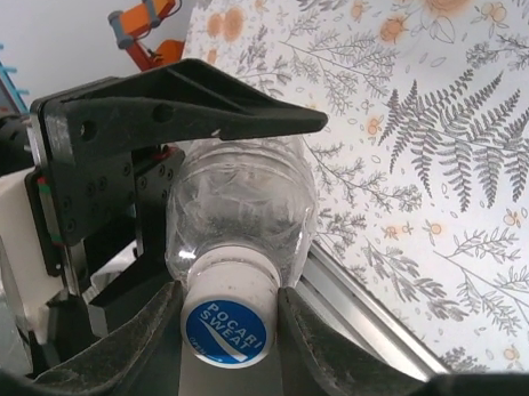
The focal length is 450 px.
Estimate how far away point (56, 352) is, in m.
0.203
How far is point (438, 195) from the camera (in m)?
0.361
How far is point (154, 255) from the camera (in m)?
0.227
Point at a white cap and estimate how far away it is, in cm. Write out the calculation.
Position in the image: (230, 305)
Edges: (224, 366), (235, 246)
Span in pixels = √((235 - 224)² + (366 - 246)²) = 121 px
Real span ≈ 3.8 cm
Depth = focal length · real span / span in pixels = 450 · 3.8 / 121 = 14.1 cm
